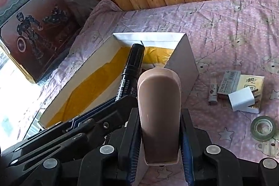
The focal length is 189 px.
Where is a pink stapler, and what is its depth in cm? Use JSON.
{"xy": [158, 111], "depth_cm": 9.8}
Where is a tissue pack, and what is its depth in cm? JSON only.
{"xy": [250, 85], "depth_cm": 33.3}
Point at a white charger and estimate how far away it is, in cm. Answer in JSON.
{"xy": [242, 99], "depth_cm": 30.1}
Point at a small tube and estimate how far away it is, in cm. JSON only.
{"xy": [213, 92], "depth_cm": 38.0}
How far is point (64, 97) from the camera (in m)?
0.394
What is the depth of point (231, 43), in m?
0.478
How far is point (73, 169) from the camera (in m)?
0.068
